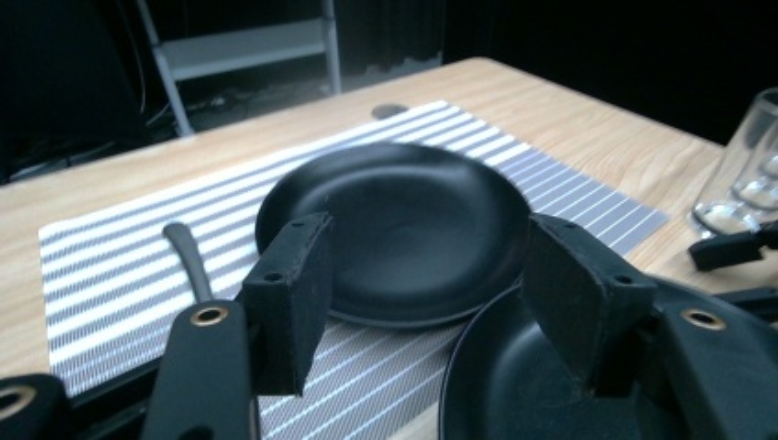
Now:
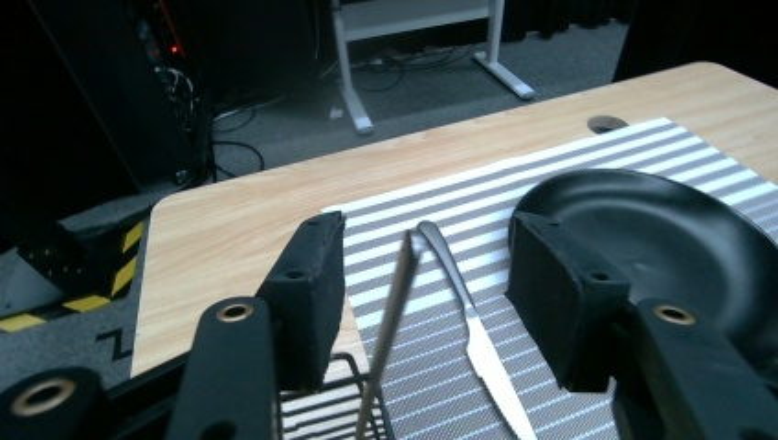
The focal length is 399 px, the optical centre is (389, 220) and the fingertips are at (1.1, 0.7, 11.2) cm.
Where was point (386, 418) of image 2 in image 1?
out of view
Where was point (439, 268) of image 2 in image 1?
[181, 271]
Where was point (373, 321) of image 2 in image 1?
[73, 352]
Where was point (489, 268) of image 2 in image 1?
[244, 260]
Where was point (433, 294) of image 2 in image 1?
[168, 301]
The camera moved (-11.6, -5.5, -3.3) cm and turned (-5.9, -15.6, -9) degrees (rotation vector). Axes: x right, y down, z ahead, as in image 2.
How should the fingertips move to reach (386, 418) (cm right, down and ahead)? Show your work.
In image 1: out of view, so can't triangulate
Depth: about 20.9 cm
Right of the camera = (x - centre x) * depth / focal length = (386 - 389) * 20.9 / 399 = -0.2 cm
Down from the camera = (y - centre y) * depth / focal length = (418 - 220) * 20.9 / 399 = 10.4 cm
From the fingertips = (right, down, depth) - fingertips = (-0.2, 10.4, 20.9) - (1.1, 0.7, 11.2) = (-1.3, 9.7, 9.7) cm
Is that point where the fingertips would close? no
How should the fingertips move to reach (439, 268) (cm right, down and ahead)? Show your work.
In image 1: (181, 271)
Lens distortion: small
Without the rotation = (181, 271) rotated by (5.9, 15.6, 9) degrees = (303, 205)
Shift in x = 303 - 439 = -136 px
Pixels from centre = 303 - 389 = -86 px
Depth = (focal length * move right - pixels from centre * move ahead) / shift = (399 * (-11.6) - (-86) * (-3.3)) / (-136) = (-4628.4 - 283.8) / (-136) = -4912.2 / (-136) = 36.1 cm
Right of the camera = (x - centre x) * depth / focal length = (439 - 389) * 36.1 / 399 = 4.5 cm
Down from the camera = (y - centre y) * depth / focal length = (268 - 220) * 36.1 / 399 = 4.3 cm
From the fingertips = (right, down, depth) - fingertips = (4.5, 4.3, 36.1) - (1.1, 0.7, 11.2) = (3.4, 3.6, 24.9) cm
Is that point where the fingertips would close? no
